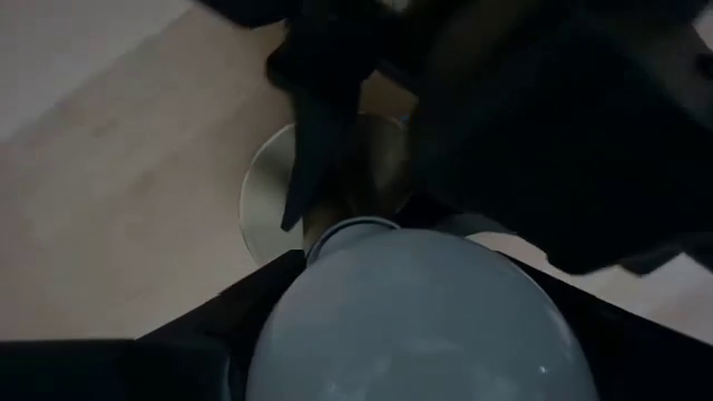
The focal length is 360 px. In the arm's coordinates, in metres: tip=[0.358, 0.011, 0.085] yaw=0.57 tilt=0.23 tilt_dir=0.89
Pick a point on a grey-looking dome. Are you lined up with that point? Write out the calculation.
Grey-looking dome: at (412, 312)
Spot straight below the gripper: (342, 190)
Gap right in the picture ≈ -0.012 m, ignoring height (the point only appears right of the landing spot because of the viewpoint)
Gap up in the picture ≈ 0.015 m, ignoring height (the point only appears below the landing spot because of the viewpoint)
Picture right, in the arm's axes = (cos(yaw), sin(yaw)) = (cos(0.57), sin(0.57)) = (0.842, 0.540)
Picture up, in the arm's axes = (-sin(yaw), cos(yaw)) = (-0.540, 0.842)
Move = gap right × picture right + gap up × picture up = -0.012 × (0.842, 0.540) + 0.015 × (-0.540, 0.842) = (-0.018, 0.006) m
Target = tip + move = (0.358, 0.011) + (-0.018, 0.006) = (0.340, 0.017) m
Length of the move = √((-0.018)² + 0.006²) = 0.019 m
Lined up (within 0.02 m)? 0.019 < 0.02, so yes
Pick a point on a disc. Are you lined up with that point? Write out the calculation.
Disc: at (273, 191)
Spot straight below the gripper: (342, 190)
Gap right in the picture ≈ -0.036 m
Gap up in the picture ≈ 0.001 m
Picture right, in the arm's axes = (cos(yaw), sin(yaw)) = (cos(0.57), sin(0.57)) = (0.842, 0.540)
Picture up, in the arm's axes = (-sin(yaw), cos(yaw)) = (-0.540, 0.842)
Move = gap right × picture right + gap up × picture up = -0.036 × (0.842, 0.540) + 0.001 × (-0.540, 0.842) = (-0.031, -0.019) m
Target = tip + move = (0.358, 0.011) + (-0.031, -0.019) = (0.327, -0.008) m
Length of the move = √((-0.031)² + (-0.019)²) = 0.036 m
Lined up (within 0.02 m)? 0.036 ≥ 0.02, so no
